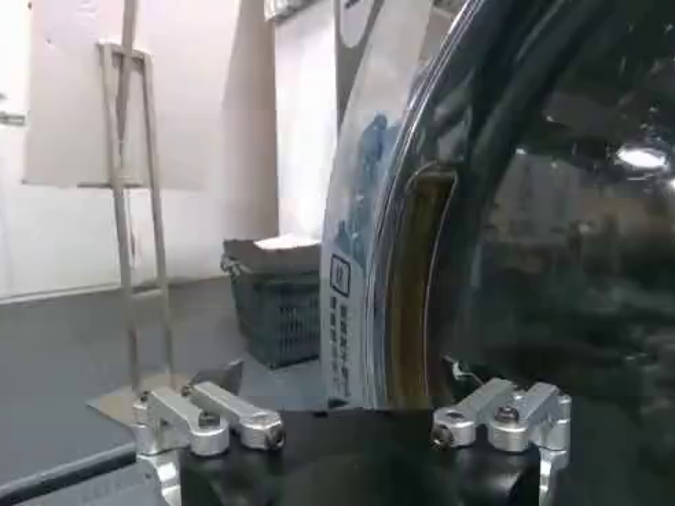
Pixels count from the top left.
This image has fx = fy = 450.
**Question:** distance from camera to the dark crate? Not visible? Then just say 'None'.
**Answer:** 62.8 inches

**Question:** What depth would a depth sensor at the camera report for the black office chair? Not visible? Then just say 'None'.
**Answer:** None

